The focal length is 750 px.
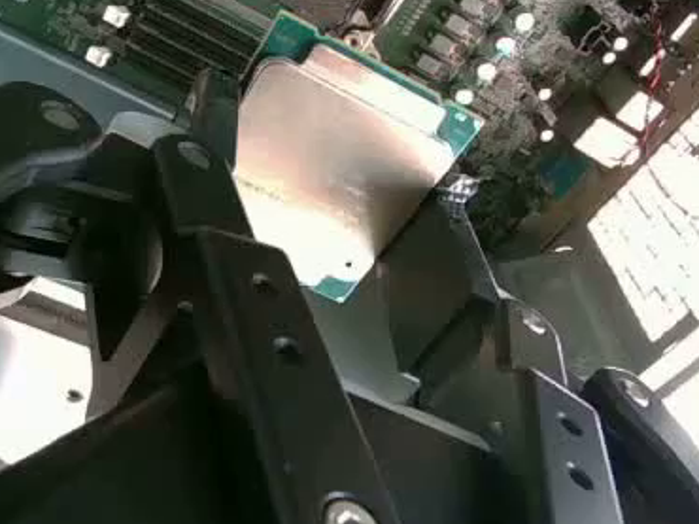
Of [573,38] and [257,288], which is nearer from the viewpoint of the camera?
[257,288]

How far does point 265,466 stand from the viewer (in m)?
0.07

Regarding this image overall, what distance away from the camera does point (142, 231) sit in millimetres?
103

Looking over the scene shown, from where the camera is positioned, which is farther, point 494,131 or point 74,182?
point 494,131

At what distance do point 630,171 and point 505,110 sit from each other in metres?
0.06

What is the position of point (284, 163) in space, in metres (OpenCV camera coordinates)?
(-0.014, -0.020, 0.154)

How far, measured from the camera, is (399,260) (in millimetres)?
157

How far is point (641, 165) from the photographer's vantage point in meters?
0.33

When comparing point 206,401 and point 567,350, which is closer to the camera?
point 206,401

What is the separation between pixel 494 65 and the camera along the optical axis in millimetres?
333

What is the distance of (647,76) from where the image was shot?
328 millimetres

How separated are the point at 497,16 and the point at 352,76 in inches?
7.80

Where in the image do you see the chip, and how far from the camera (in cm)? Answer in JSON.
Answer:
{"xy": [344, 161], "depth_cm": 15.4}

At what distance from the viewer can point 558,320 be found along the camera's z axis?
311 millimetres

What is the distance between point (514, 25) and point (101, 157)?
25.5 centimetres

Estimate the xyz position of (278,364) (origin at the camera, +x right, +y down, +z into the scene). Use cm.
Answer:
(-0.7, 1.0, 7.7)

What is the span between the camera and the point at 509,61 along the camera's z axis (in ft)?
1.10

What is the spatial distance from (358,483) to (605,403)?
0.06 metres
